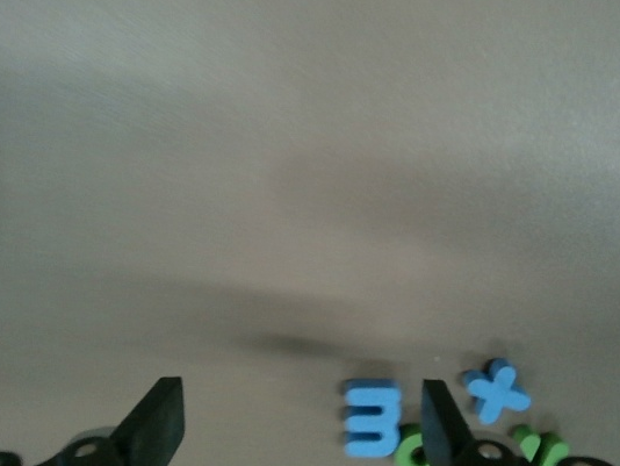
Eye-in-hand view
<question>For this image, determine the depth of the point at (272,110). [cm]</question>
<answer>It's roughly 18.0 cm from the lens.</answer>
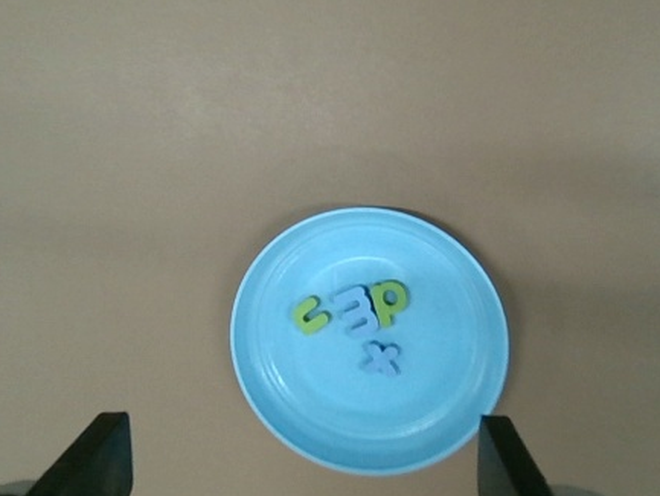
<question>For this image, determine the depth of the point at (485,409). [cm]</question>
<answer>It's roughly 41.9 cm from the lens.</answer>
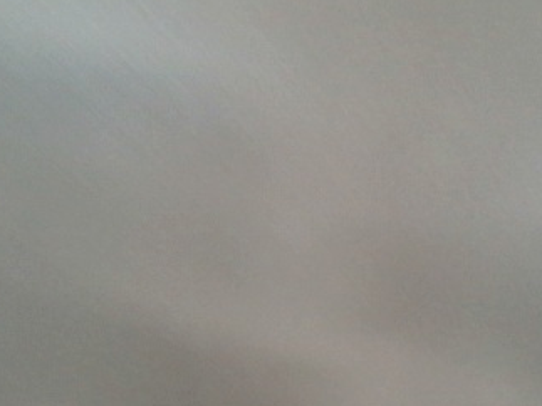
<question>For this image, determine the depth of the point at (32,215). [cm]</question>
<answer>It's roughly 20.8 cm from the lens.</answer>
